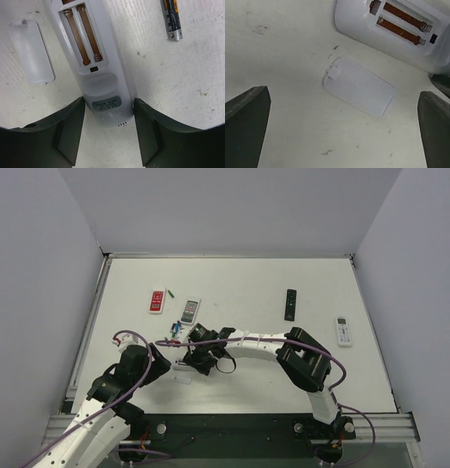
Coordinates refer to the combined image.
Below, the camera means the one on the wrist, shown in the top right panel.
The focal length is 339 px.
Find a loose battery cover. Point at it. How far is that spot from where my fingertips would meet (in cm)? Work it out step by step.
Where the fingertips would meet: at (342, 96), depth ~ 14.9 cm
Loose battery cover: at (357, 87), depth ~ 24.9 cm
Ahead = object depth - fingertip depth = 24.9 - 14.9 = 10.0 cm
Right of the fingertips ~ 0.8 cm
Down from the fingertips ~ 0.4 cm
Total distance = sqrt(ahead**2 + right**2 + down**2) = sqrt(10.0**2 + 0.8**2 + 0.4**2) = 10.0 cm
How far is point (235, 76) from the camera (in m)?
0.21
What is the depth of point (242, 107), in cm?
11.7
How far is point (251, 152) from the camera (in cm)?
12.7
